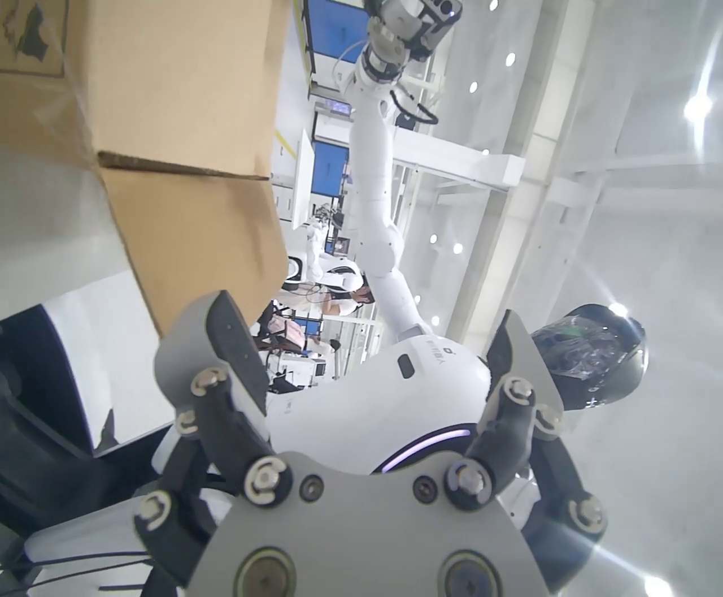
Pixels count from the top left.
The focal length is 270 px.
### Range to the surface at (482, 103)? Answer in a sentence.
Measured from the camera, the surface at (482, 103) is 199.4 in away.

### Range to the surface at (228, 410)? Answer in a sentence.
Measured from the camera, the surface at (228, 410) is 2.9 in away.

### Range to the surface at (133, 115)? Answer in a sentence.
Measured from the camera, the surface at (133, 115) is 4.0 in away.

### Range to the surface at (589, 385)? Answer in a sentence.
Measured from the camera, the surface at (589, 385) is 17.9 in away.

### Range to the surface at (532, 290)? Answer in a sentence.
Measured from the camera, the surface at (532, 290) is 192.1 in away.

